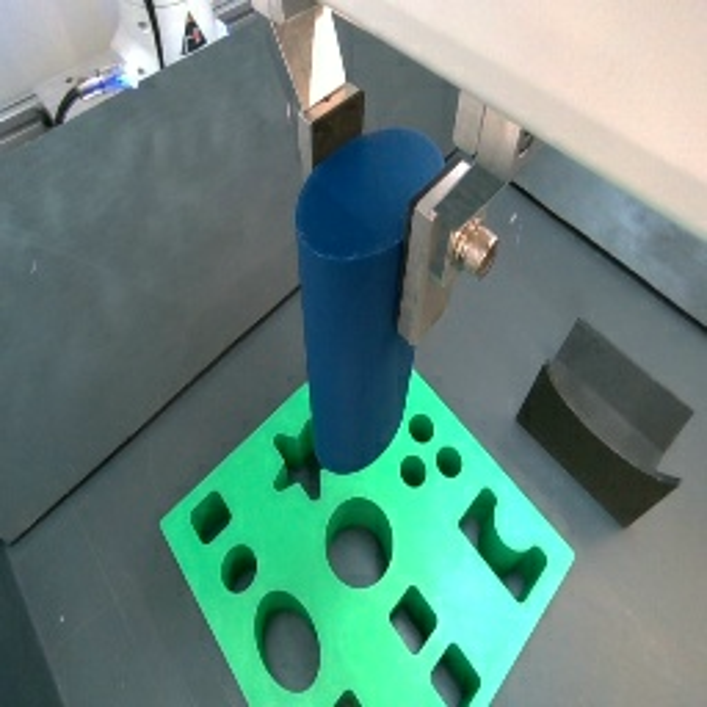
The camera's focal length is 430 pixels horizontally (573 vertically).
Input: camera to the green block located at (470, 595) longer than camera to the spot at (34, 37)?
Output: No.
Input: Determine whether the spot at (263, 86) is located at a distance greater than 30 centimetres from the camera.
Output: Yes.
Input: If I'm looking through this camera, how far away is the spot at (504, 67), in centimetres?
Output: About 6.6 centimetres.
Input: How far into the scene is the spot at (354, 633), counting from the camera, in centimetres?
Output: About 30.2 centimetres.
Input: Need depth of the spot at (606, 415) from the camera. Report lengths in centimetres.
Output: About 43.2 centimetres.
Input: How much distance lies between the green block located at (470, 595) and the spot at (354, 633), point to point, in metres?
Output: About 0.087 metres.
